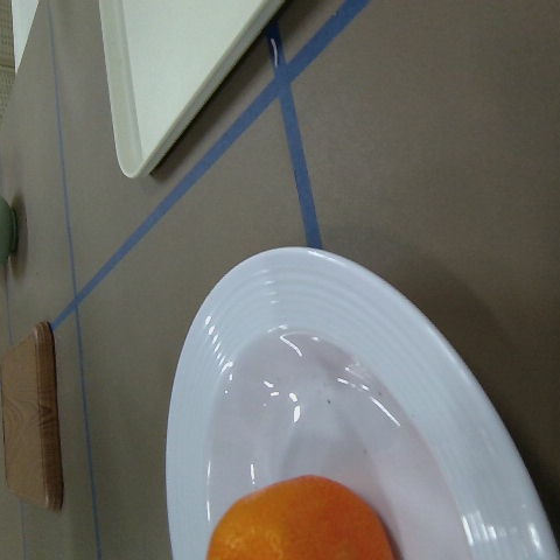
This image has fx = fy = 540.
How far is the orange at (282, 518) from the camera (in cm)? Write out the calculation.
Actual span ≈ 5.6 cm
Edge pixels: (222, 518), (380, 518)
Span in the image = 380 − 222 = 158 px
Distance from the camera = focal length × actual span ÷ span in the image = 540 × 5.6 ÷ 158 = 19.1 cm
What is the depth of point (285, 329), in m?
0.21
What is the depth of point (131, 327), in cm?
42.7
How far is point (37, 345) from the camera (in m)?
0.64
